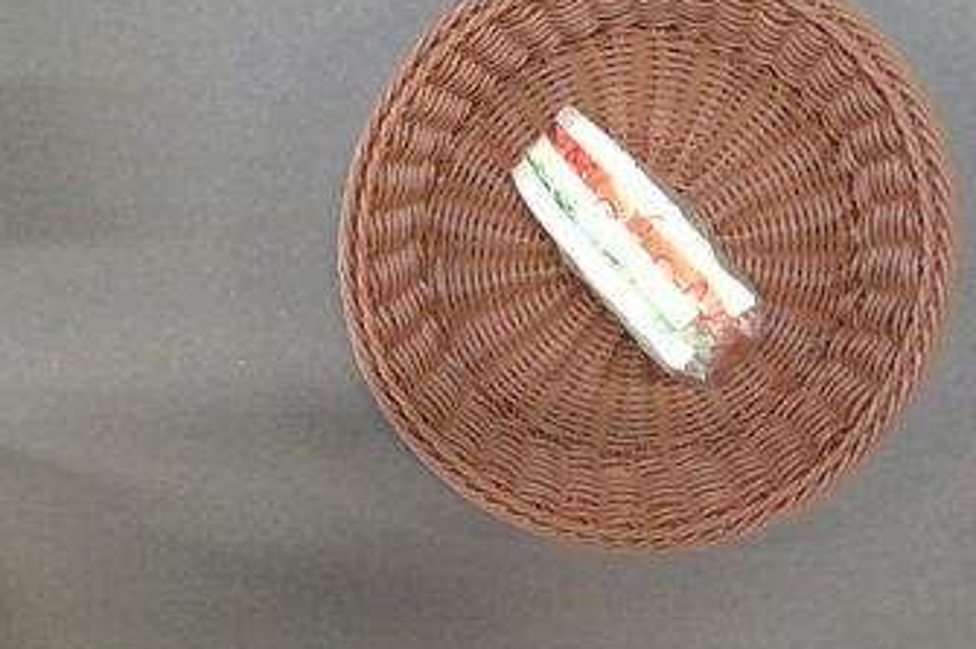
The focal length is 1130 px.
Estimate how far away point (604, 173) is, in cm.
51.9
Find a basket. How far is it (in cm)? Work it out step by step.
Pixel: (453, 365)
Endpoints: (339, 243), (954, 243)
Apparent span = 954 - 339 = 615 px
Physical span ≈ 29.1 cm
Distance = focal length * physical span / apparent span = 1130 * 29.1 / 615 = 53.5 cm
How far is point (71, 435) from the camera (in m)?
0.632
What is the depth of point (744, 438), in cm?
59.6
